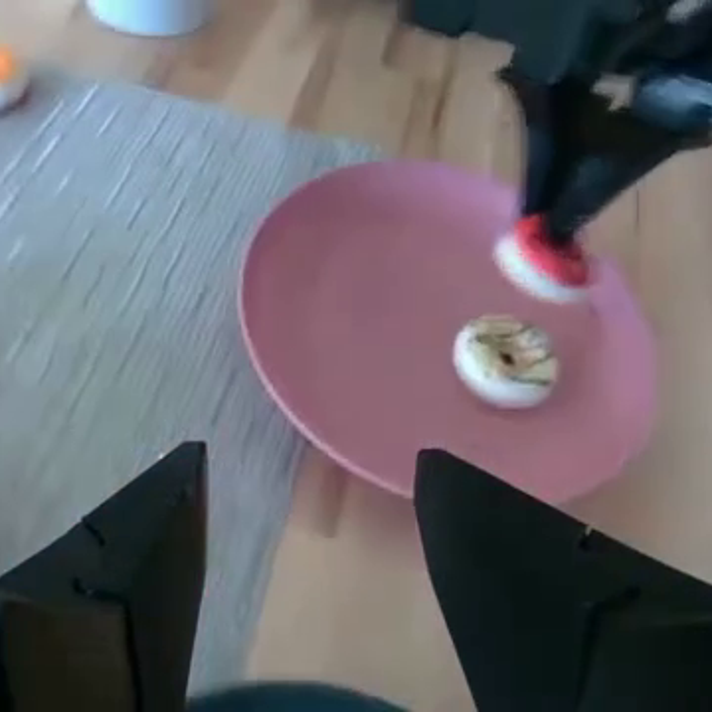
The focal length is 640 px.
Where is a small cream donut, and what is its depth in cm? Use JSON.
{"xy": [507, 360], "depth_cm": 29.3}
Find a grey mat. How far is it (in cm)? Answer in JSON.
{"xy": [99, 218], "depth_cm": 34.6}
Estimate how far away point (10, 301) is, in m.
0.310
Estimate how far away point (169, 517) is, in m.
0.077
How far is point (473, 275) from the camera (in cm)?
34.1
